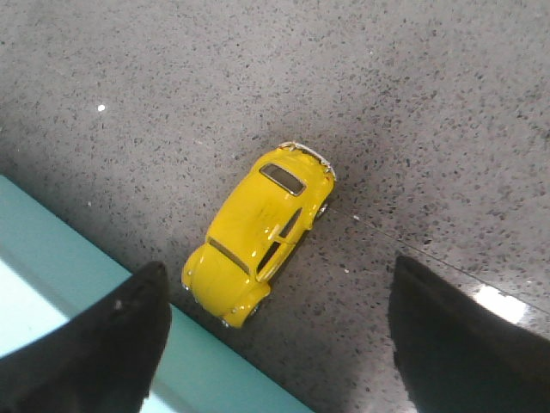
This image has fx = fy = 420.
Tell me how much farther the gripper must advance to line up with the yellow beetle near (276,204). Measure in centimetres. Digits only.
9.8
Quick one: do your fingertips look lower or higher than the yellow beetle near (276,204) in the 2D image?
lower
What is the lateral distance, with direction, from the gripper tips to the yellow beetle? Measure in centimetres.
right 0.2
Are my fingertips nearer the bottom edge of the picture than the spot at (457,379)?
no
